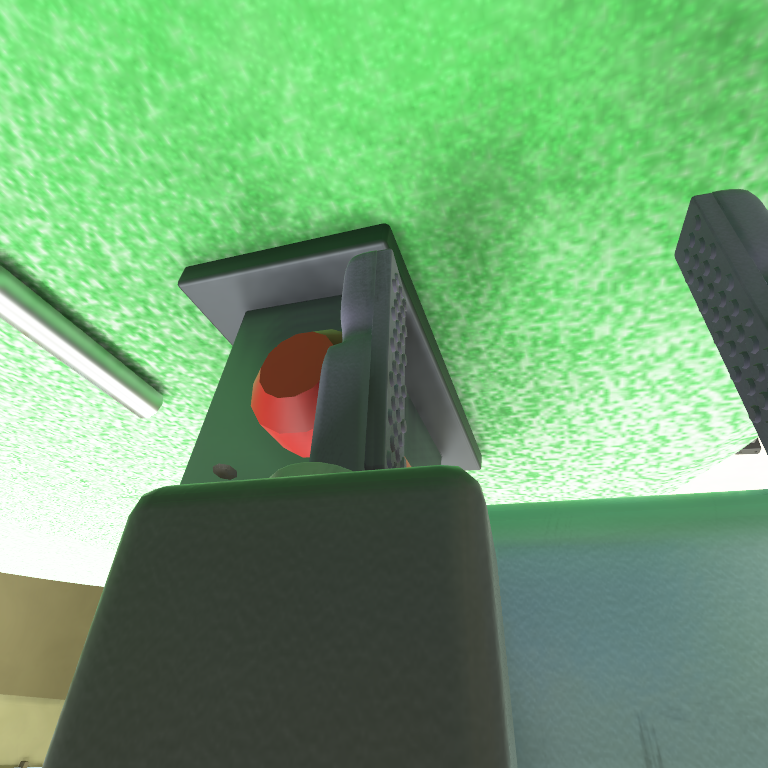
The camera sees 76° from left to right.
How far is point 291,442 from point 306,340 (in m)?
0.025

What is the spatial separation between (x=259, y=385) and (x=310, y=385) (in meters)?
0.015

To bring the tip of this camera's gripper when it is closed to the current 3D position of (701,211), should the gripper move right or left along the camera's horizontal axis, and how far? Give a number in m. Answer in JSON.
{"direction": "right", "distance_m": 0.057}

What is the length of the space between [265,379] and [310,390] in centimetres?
1.4

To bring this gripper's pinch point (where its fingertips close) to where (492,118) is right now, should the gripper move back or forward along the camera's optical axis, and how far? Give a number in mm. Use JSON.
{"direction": "forward", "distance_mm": 20}

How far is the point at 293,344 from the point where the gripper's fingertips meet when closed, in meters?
0.032

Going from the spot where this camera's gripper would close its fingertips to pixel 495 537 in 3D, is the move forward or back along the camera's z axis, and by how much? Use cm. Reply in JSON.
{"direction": "back", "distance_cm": 6.1}

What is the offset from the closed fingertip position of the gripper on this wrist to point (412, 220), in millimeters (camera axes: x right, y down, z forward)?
(5, -30, 51)

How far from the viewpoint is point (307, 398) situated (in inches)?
4.34

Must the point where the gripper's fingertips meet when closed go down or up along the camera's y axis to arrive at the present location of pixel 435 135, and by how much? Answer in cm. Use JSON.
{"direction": "up", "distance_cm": 4.6}

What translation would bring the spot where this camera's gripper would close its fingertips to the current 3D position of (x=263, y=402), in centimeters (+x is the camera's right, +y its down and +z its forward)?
(-3.3, 3.1, -0.1)

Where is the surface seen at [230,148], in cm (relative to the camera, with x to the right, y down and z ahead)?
(-4.8, -7.4, 15.3)

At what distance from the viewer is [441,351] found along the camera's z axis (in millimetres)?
224

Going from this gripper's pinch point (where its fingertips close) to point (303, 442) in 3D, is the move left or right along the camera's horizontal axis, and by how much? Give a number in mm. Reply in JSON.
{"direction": "left", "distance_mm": 23}

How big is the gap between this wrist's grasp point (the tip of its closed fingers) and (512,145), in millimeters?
60

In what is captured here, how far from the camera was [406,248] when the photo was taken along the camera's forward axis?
0.177 m

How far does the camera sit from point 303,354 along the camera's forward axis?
118mm

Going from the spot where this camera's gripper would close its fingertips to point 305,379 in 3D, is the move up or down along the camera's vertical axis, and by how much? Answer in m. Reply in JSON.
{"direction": "down", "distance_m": 0.025}

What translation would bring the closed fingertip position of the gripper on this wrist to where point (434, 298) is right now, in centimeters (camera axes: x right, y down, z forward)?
(1.6, -0.8, 8.0)

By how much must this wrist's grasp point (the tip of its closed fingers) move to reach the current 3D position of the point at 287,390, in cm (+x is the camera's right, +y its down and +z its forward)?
(-2.7, 2.8, -0.4)
